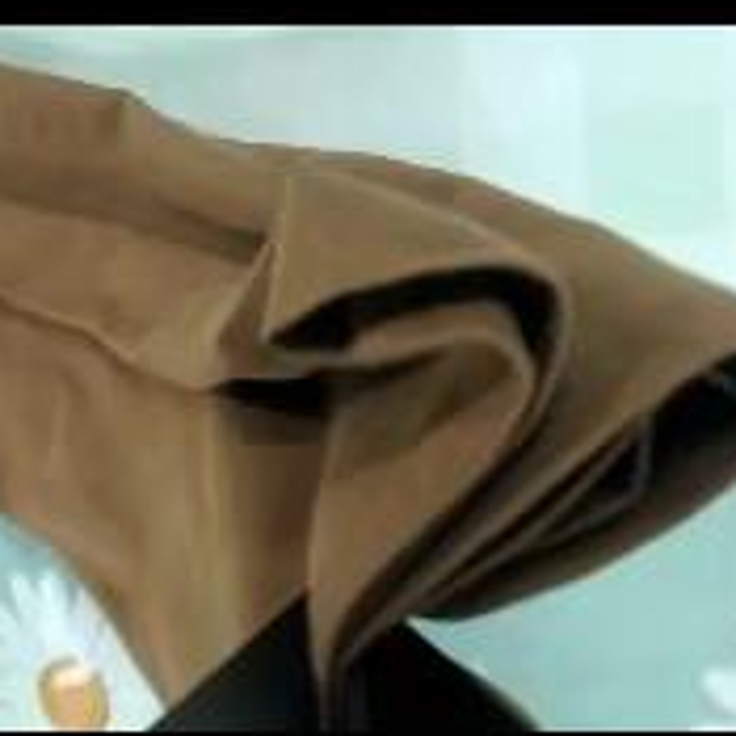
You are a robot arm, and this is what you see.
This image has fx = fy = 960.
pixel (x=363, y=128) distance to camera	0.33 metres
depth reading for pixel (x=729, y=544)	0.30 metres
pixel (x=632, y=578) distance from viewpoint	0.32 metres
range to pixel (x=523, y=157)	0.31 metres
